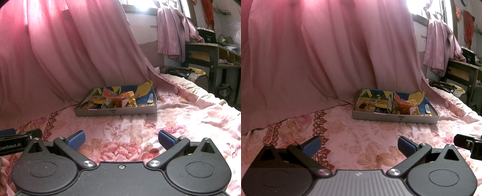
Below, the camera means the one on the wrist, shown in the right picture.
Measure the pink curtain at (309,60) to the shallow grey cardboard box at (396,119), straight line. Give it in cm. 46
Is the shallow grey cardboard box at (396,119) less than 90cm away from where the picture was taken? Yes
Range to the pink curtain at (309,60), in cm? 51
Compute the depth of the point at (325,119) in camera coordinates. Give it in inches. 17
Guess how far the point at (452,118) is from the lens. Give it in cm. 45
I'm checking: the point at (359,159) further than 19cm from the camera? Yes
